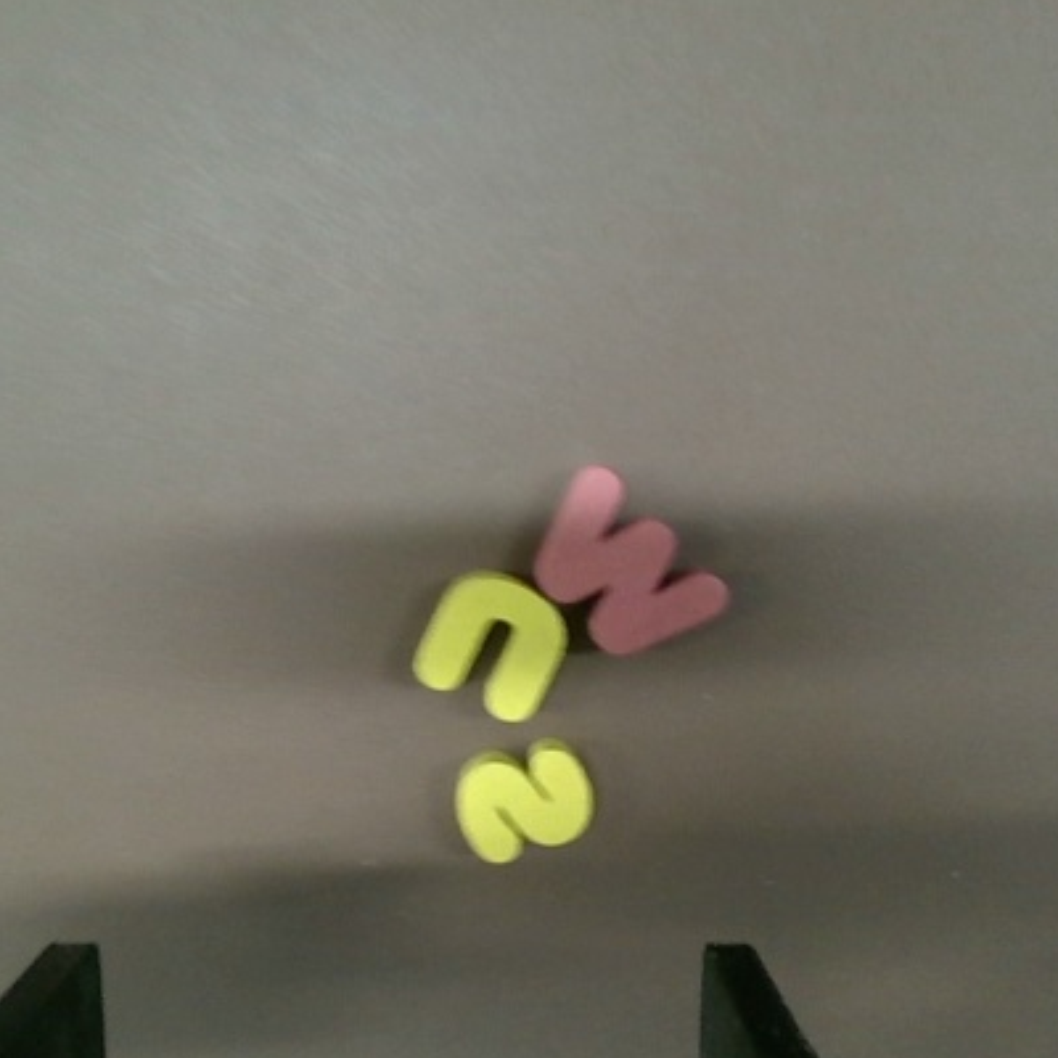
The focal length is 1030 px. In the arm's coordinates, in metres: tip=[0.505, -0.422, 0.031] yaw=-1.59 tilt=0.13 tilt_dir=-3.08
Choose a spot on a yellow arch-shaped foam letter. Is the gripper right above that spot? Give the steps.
Yellow arch-shaped foam letter: at (488, 599)
Where the gripper would land: (413, 848)
Error right in the image ≈ 0.015 m
Error up in the image ≈ 0.051 m
Image right, in the arm's axes = (cos(yaw), sin(yaw)) = (cos(-1.59), sin(-1.59)) = (-0.019, -1.000)
Image up, in the arm's axes = (-sin(yaw), cos(yaw)) = (1.000, -0.019)
Move = error right × image right + error up × image up = 0.015 × (-0.019, -1.000) + 0.051 × (1.000, -0.019) = (0.051, -0.016) m
Target = tip + move = (0.505, -0.422) + (0.051, -0.016) = (0.556, -0.438) m
Length of the move = √(0.051² + (-0.016)²) = 0.053 m
Lined up (within 0.02 m)? 0.053 ≥ 0.02, so no
